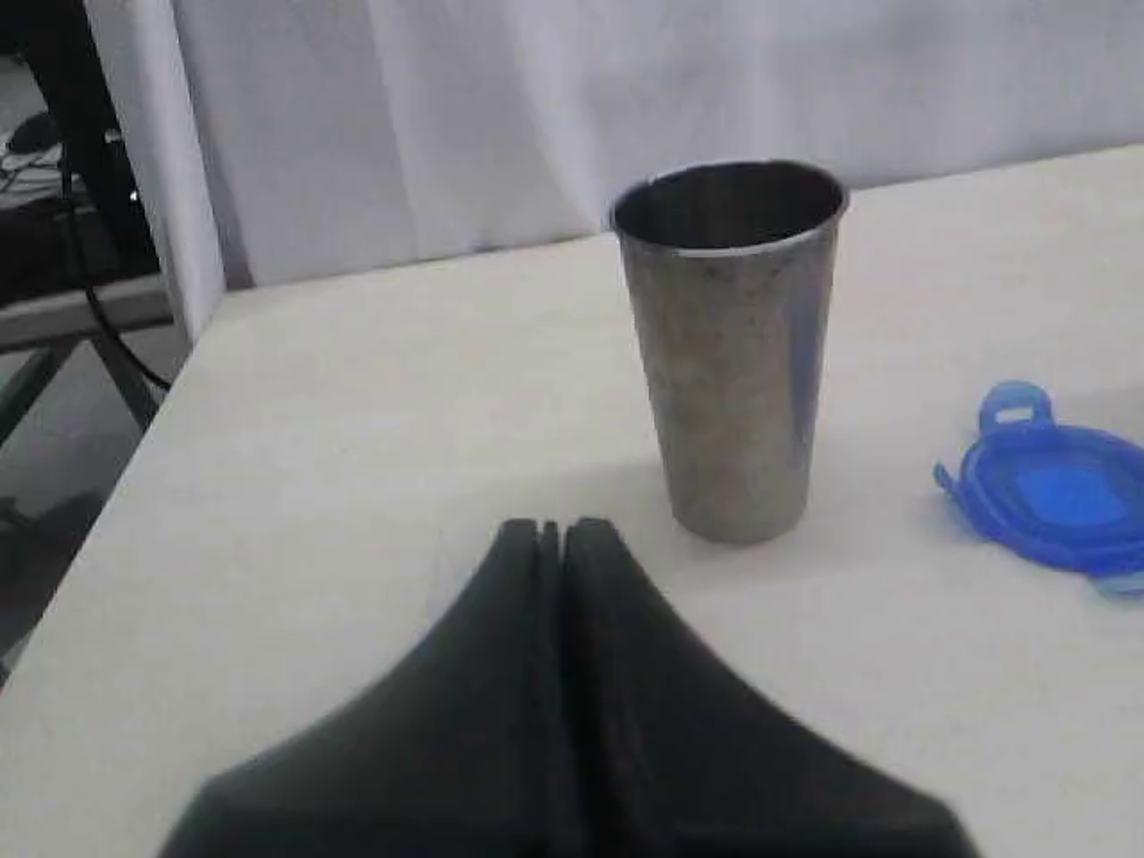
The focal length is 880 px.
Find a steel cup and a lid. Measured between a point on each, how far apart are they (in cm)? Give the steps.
Steel cup: pixel (731, 351), depth ≈ 32.1 cm
Lid: pixel (1055, 503), depth ≈ 35.9 cm
Gap across the image ≈ 14.9 cm
Depth gap = 35.9 - 32.1 = 3.8 cm
Straight-line distance = sqrt(gap across the image^2 + depth gap^2) = sqrt(14.9^2 + 3.8^2) = 15.4 cm
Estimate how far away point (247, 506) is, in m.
0.439
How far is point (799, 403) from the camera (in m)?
0.342
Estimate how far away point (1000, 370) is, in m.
0.436
